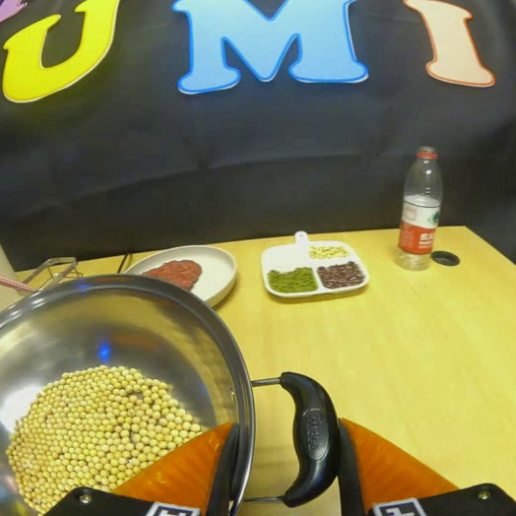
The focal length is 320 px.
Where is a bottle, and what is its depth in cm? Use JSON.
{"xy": [422, 185], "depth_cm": 41.6}
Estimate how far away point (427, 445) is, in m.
0.238
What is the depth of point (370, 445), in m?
0.109
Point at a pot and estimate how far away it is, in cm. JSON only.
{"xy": [116, 320], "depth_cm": 24.5}
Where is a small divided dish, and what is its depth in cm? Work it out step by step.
Pixel: (283, 259)
Edges: (261, 269), (359, 257)
Apparent size = sqrt((359 - 261)**2 + (269 - 257)**2) = 99 px
Actual size ~ 16.5 cm
Depth = focal length * actual size / apparent size = 320 * 16.5 / 99 = 53.3 cm
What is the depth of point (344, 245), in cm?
55.6
